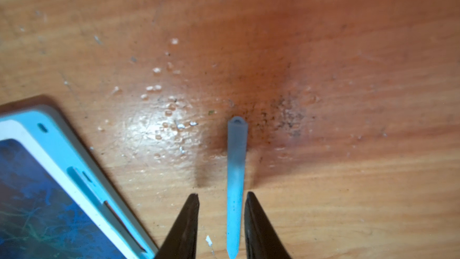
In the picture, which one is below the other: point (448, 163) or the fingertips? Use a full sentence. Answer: In the picture, the fingertips are below point (448, 163).
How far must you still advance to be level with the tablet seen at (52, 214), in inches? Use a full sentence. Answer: The forward distance from the fingertips along the gripper's pointing direction to the tablet seen at (52, 214) is 0.4 inches.
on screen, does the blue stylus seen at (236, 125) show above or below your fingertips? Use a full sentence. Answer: In the image, the blue stylus seen at (236, 125) is above the fingertips.
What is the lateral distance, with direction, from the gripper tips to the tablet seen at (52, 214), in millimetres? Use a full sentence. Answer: To line the gripper up with the tablet seen at (52, 214), it needs to move 111 millimetres left.
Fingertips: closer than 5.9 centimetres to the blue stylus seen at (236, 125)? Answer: Yes
